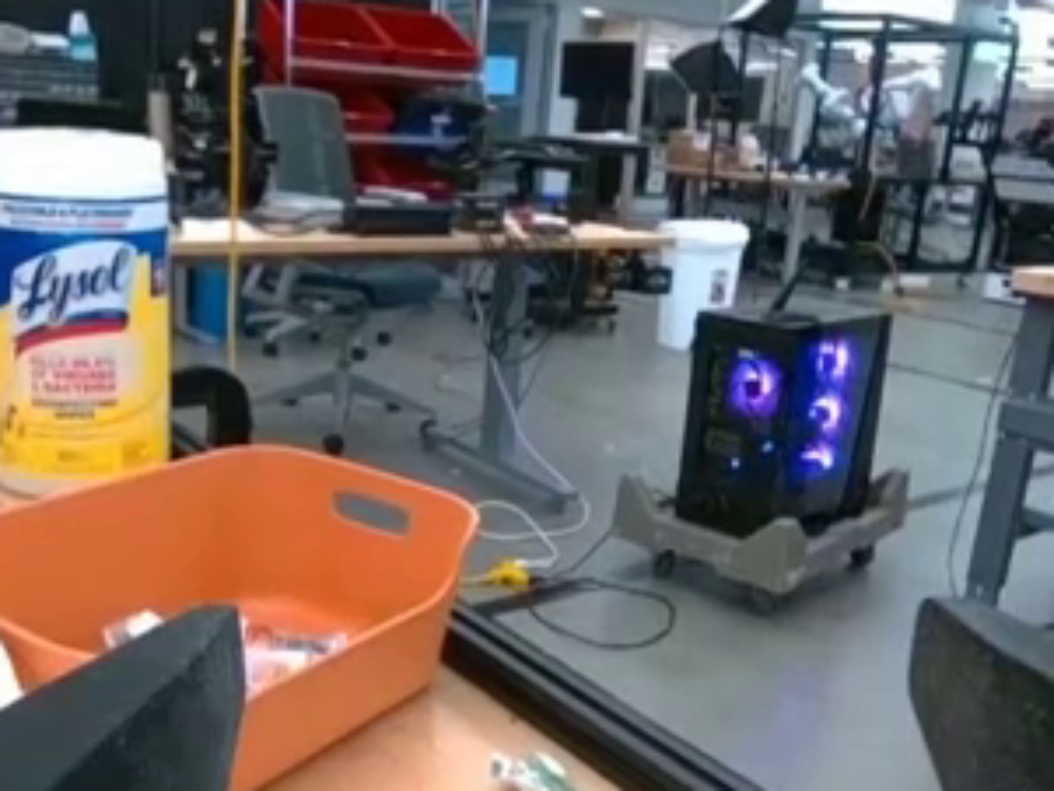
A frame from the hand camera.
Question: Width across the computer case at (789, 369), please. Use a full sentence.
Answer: The width across the computer case at (789, 369) works out to 0.44 m.

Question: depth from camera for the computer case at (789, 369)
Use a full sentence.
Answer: As far as I can tell, the computer case at (789, 369) is 2.40 m from the camera.

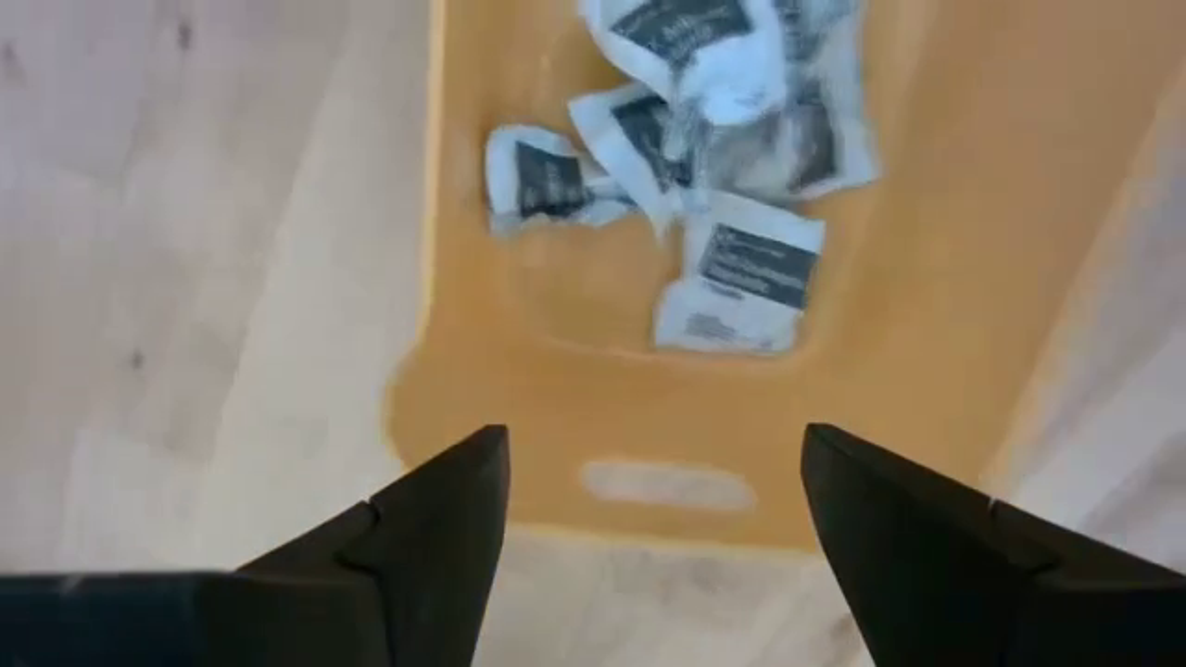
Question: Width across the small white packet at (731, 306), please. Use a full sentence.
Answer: The width across the small white packet at (731, 306) works out to 0.04 m.

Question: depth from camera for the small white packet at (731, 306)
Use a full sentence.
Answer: As far as I can tell, the small white packet at (731, 306) is 0.19 m from the camera.

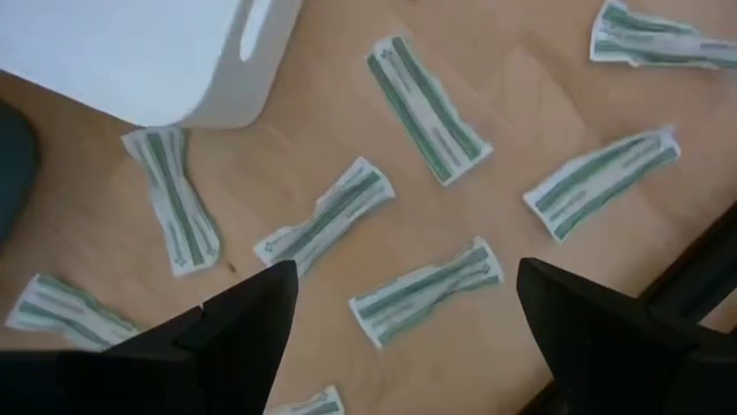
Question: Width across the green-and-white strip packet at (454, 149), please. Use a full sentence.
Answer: The width across the green-and-white strip packet at (454, 149) works out to 0.03 m.

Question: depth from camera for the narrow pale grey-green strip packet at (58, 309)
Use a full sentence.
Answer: As far as I can tell, the narrow pale grey-green strip packet at (58, 309) is 0.23 m from the camera.

